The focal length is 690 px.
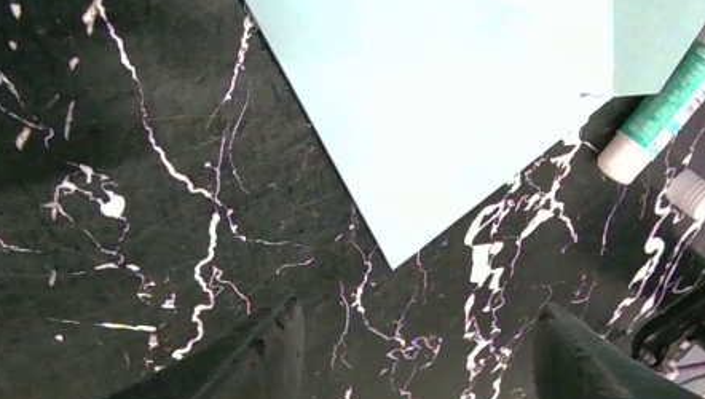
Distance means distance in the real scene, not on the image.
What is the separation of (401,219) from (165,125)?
9.7 cm

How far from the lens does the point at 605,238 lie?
1.151 feet

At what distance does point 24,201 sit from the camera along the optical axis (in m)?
0.159

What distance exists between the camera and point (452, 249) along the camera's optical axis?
27.3 centimetres

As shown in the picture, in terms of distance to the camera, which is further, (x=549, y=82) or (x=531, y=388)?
(x=531, y=388)

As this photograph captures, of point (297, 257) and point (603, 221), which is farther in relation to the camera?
point (603, 221)

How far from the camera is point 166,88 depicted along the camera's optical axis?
0.161 meters

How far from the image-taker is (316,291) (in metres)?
0.239

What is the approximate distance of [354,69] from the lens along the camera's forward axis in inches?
7.29

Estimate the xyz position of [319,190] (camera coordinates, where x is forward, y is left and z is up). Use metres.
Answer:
(0.209, 0.009, 0.002)

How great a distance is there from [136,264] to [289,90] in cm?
6.1

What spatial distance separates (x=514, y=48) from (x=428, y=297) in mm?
115

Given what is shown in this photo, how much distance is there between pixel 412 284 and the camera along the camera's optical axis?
27.2 cm

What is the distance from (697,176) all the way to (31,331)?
33.9 cm

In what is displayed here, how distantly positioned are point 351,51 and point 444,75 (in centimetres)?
3.6

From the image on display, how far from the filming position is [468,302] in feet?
1.011

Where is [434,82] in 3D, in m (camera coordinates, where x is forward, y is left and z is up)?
(0.205, -0.025, 0.035)

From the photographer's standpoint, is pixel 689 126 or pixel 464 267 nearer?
pixel 464 267

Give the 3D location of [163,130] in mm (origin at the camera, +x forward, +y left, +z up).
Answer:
(167, 43, 16)

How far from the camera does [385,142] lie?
209 millimetres

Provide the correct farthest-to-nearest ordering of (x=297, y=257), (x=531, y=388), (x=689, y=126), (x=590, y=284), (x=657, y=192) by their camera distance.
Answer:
(x=531, y=388), (x=590, y=284), (x=657, y=192), (x=689, y=126), (x=297, y=257)

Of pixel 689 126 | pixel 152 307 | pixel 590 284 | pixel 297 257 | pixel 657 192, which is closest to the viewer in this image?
pixel 152 307

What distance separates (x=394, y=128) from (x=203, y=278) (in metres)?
0.071
